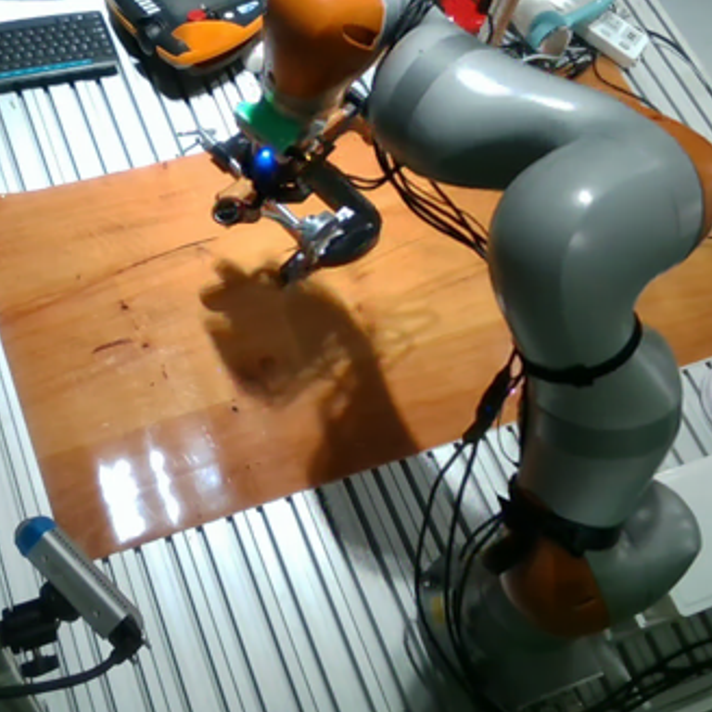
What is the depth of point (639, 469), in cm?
89.1
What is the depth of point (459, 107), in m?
0.879
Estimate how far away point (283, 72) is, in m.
1.072
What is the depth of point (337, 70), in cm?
104.5
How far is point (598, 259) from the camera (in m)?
0.764
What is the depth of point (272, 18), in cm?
102.7
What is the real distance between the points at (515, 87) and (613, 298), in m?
0.216
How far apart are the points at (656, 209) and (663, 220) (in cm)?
1.1
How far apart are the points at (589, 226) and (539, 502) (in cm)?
30.3
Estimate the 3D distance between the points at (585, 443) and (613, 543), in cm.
10.9
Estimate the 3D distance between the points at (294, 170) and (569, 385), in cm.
53.6
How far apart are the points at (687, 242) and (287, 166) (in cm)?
56.7
